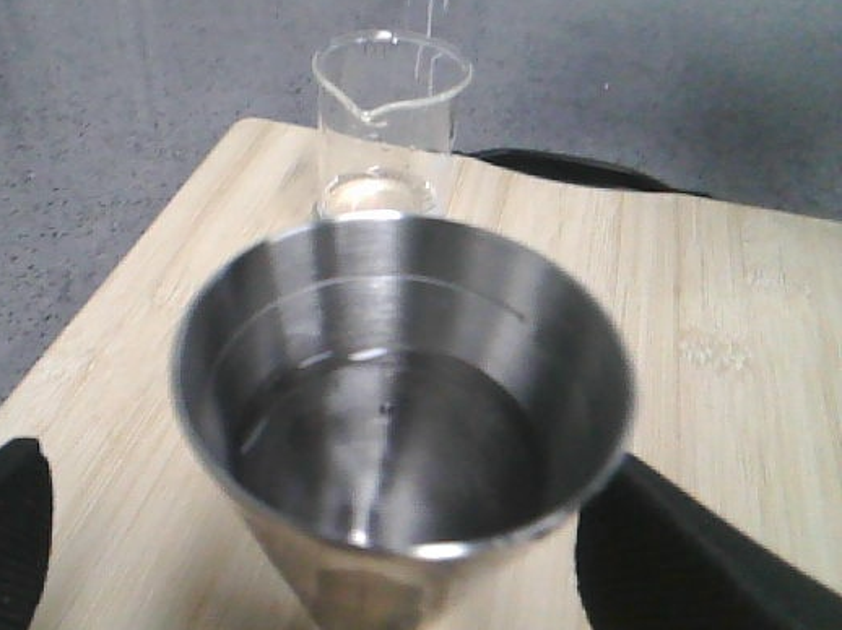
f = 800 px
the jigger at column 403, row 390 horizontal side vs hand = Right
